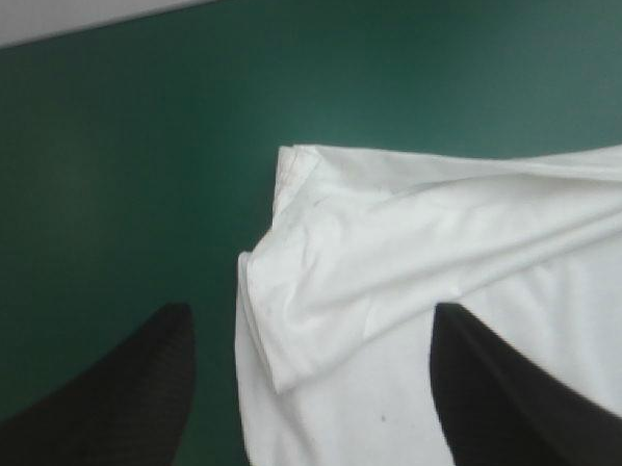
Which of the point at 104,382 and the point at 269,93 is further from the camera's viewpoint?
the point at 269,93

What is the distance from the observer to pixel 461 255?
0.307 metres

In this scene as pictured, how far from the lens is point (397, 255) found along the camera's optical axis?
30.7 centimetres

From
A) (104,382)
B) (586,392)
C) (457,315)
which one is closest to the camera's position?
(104,382)

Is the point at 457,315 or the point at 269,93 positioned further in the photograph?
the point at 269,93

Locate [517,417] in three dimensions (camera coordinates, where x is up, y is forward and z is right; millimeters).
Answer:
(-27, 77, 30)

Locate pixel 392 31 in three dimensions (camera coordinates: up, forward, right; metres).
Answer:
(0.131, 0.330, 0.053)

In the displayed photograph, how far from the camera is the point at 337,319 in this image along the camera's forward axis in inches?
12.01

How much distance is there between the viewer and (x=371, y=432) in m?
0.293

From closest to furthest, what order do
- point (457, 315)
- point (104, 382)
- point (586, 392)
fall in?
1. point (104, 382)
2. point (457, 315)
3. point (586, 392)

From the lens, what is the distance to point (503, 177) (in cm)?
31.6

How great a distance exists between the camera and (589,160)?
0.313 meters

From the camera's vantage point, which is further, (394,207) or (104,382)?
(394,207)

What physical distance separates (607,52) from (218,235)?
26.9cm

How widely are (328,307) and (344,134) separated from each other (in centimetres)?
10.8

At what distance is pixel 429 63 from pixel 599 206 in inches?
5.29

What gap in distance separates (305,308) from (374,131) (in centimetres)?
11.9

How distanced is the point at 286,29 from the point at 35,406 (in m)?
0.304

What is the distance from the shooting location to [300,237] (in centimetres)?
31.5

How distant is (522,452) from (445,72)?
0.948 ft

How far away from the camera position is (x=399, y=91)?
1.067ft

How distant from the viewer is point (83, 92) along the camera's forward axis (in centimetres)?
33.7

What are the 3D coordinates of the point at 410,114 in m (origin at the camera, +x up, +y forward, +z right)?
(0.075, 0.323, 0.063)
